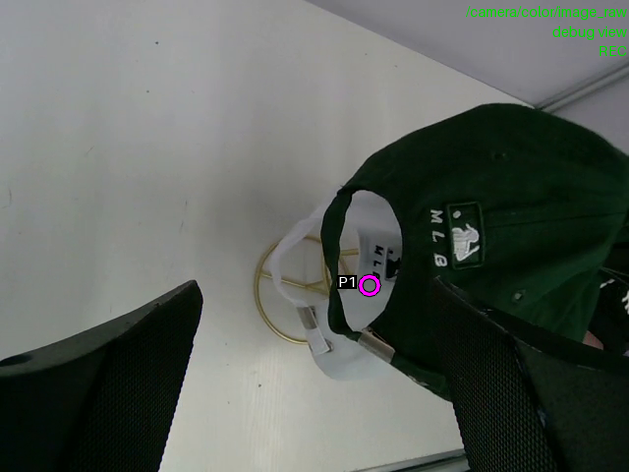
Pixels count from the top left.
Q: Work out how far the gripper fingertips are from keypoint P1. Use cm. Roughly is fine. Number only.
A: 16
